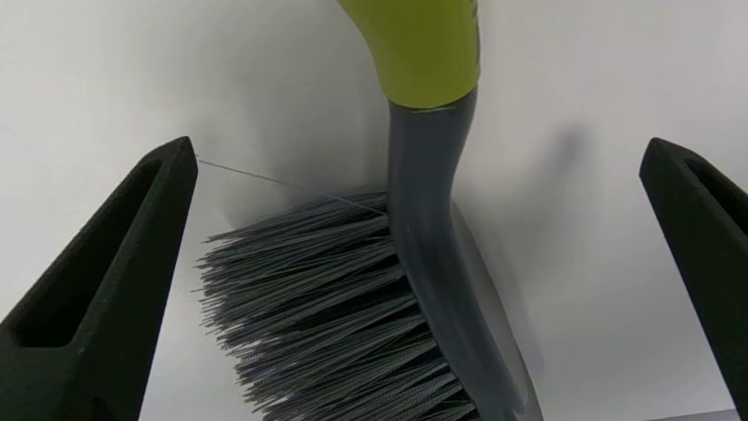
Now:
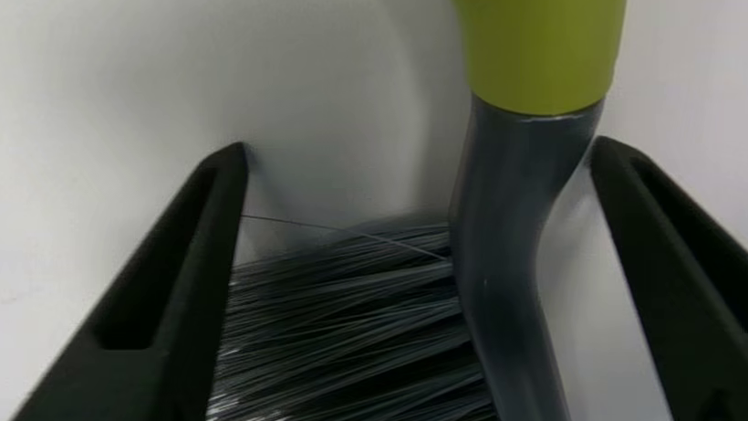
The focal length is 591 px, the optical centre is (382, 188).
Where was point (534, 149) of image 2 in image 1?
[419, 121]
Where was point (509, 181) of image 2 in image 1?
[408, 144]
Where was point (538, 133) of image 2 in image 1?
[420, 110]
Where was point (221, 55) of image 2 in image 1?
[214, 61]
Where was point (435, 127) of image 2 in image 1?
[376, 107]
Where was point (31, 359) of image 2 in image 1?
hidden
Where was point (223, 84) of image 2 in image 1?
[217, 82]
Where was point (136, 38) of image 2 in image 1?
[153, 53]
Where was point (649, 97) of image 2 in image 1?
[535, 78]
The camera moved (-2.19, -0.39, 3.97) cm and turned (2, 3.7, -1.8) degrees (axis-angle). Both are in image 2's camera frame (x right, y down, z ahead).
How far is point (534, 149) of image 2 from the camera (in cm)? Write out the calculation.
Same point in image 1: (419, 121)
Lens distortion: small
Corrected for the turn = (419, 121) rotated by (-2, -3.7, 1.8) degrees = (382, 143)
Disparity in x = 382 − 534 = -152 px
Pixels from centre = 382 − 382 = 0 px
Depth = (focal length × move right − pixels from centre × move ahead) ÷ disparity = (591 × (-2.19) − 0 × 3.97) ÷ (-152) = (-1294.29 − 0) ÷ (-152) = -1294.29 ÷ (-152) = 8.5 cm
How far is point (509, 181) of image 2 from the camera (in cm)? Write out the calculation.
Same point in image 1: (408, 144)
Lens distortion: small
Corrected for the turn = (408, 144) rotated by (-2, -3.7, 1.8) degrees = (371, 165)
Disparity in x = 371 − 509 = -138 px
Pixels from centre = 371 − 382 = -11 px
Depth = (focal length × move right − pixels from centre × move ahead) ÷ disparity = (591 × (-2.19) − (-11) × 3.97) ÷ (-138) = (-1294.29 − (-43.67)) ÷ (-138) = -1250.62 ÷ (-138) = 9.1 cm
